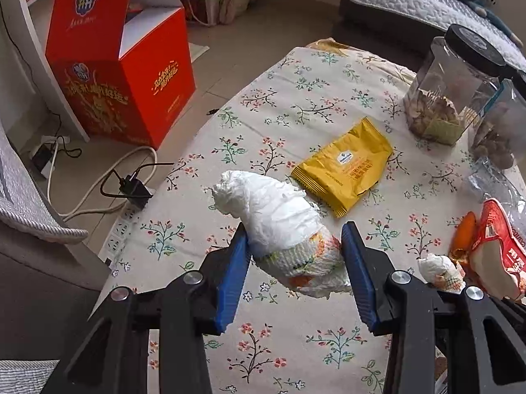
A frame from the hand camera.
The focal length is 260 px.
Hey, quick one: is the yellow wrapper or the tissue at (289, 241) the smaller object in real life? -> the tissue
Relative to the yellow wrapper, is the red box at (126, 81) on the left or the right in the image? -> left
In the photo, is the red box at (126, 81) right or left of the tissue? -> left
